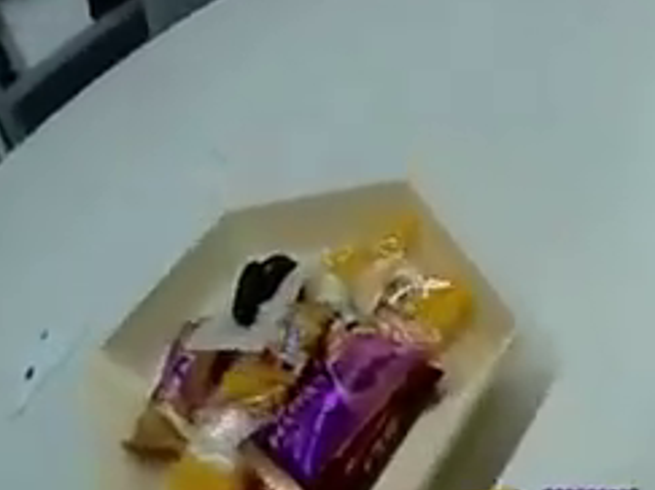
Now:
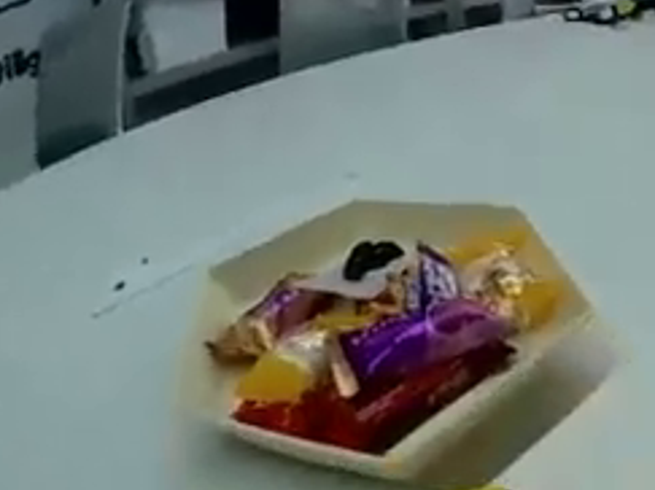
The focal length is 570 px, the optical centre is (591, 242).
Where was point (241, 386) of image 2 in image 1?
[172, 487]
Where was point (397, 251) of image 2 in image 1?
[288, 264]
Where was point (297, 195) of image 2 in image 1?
[175, 200]
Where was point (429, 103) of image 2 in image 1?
[297, 42]
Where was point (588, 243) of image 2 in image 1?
[495, 197]
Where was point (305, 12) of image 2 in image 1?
out of view
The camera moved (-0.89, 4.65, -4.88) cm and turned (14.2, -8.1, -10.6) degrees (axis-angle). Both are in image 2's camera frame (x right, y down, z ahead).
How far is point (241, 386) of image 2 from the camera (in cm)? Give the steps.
Same point in image 1: (172, 487)
Lens distortion: too large to triangulate
Depth by eye: about 21.0 cm
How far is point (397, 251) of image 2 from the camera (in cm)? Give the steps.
Same point in image 1: (288, 264)
Lens distortion: too large to triangulate
Depth by eye: about 30.8 cm
